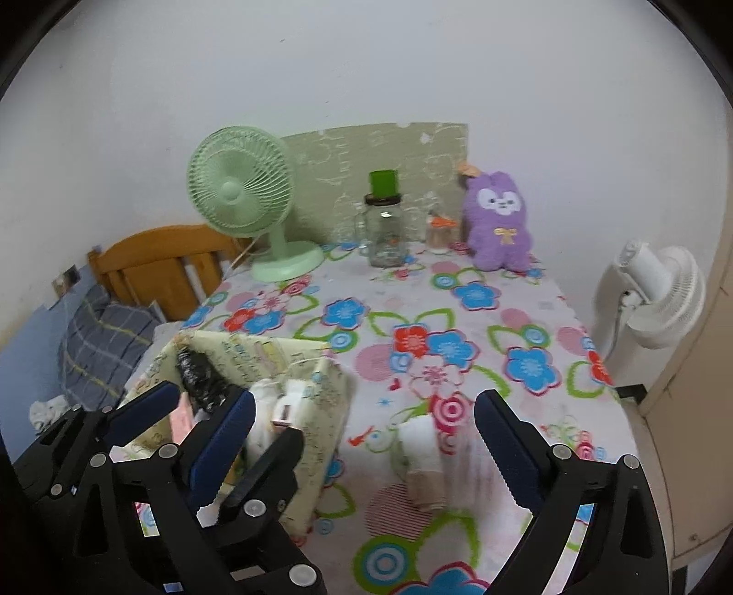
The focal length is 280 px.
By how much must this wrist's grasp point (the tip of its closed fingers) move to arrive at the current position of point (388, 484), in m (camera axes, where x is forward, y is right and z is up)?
(0.096, 0.021, -0.121)

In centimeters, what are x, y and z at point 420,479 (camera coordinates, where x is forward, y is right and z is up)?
(20.8, 4.8, -14.2)

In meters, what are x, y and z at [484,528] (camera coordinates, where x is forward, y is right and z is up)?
(0.173, 0.104, -0.185)

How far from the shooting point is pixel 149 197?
25.90 inches

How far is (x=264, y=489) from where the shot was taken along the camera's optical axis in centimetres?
7.9

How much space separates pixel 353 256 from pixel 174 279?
0.66 meters

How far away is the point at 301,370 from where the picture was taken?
10.34 inches

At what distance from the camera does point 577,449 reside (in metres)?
0.21

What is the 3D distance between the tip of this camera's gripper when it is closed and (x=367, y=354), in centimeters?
24.1

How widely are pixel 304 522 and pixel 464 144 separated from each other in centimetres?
68.1

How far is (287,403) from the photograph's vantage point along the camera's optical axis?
0.701 feet

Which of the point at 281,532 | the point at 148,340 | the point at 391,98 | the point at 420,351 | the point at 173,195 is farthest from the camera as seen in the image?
the point at 148,340

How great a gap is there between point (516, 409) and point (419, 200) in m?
0.50

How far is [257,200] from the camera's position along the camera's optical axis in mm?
429

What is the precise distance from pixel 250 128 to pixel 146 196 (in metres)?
0.62

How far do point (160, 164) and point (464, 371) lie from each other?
939 millimetres

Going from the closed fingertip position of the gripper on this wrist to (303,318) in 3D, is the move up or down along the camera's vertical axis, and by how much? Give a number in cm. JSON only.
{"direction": "up", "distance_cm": 2.9}

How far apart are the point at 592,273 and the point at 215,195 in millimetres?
934

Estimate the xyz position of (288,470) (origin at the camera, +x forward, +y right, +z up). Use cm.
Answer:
(9.2, -2.9, -5.9)

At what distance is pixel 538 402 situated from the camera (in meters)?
0.27

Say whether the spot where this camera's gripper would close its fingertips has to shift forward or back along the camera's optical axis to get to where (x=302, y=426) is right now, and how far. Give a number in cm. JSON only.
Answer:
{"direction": "forward", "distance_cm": 5.5}

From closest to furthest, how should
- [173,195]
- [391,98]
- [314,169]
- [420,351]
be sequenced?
[420,351]
[391,98]
[314,169]
[173,195]

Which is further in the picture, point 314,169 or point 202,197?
point 314,169

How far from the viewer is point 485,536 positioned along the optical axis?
167mm

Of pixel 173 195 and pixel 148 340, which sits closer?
pixel 173 195

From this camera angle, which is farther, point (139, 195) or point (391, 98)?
point (139, 195)

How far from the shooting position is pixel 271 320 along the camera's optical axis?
45.2 centimetres
